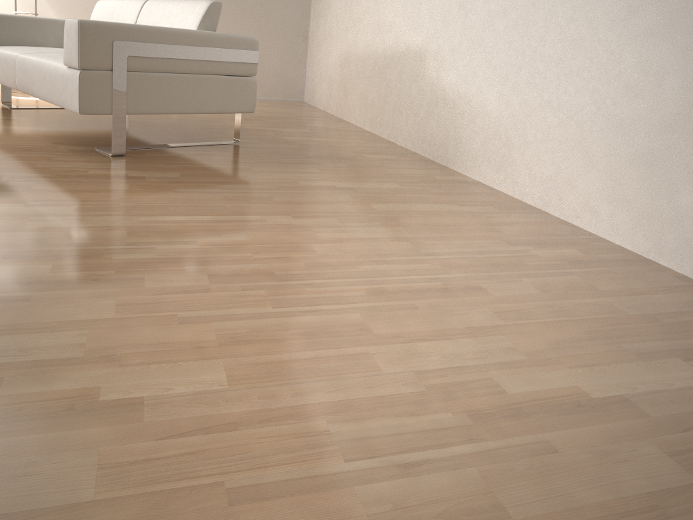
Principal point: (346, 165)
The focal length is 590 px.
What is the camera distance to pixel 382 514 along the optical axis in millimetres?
733

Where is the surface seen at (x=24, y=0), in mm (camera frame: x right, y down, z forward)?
(-2702, -1380, 4966)

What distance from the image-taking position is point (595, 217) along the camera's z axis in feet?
6.81

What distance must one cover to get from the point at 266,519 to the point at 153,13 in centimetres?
307

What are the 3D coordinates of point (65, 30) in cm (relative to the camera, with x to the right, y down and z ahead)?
(-119, -57, 251)

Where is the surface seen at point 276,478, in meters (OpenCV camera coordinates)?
(-0.09, 0.41, 0.78)

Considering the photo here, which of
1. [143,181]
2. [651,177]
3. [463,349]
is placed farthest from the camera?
[143,181]

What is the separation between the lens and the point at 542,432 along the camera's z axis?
92 cm

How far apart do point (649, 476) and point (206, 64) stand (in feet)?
8.05

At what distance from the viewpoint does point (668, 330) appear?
1.34 m

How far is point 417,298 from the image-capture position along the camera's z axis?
1.39 metres

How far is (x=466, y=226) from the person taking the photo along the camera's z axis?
2026 mm

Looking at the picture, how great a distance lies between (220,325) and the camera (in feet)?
3.86

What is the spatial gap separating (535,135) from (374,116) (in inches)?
70.5

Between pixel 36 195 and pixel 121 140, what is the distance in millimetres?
714

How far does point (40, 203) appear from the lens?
185 centimetres

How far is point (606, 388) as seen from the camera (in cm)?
107

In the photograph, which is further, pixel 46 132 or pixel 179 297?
pixel 46 132

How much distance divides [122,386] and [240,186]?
4.51 ft

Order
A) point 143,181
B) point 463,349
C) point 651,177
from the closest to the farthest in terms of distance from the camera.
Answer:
point 463,349
point 651,177
point 143,181

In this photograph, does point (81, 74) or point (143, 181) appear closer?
point (143, 181)

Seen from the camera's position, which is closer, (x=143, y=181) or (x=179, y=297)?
(x=179, y=297)

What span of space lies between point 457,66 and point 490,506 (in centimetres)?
247
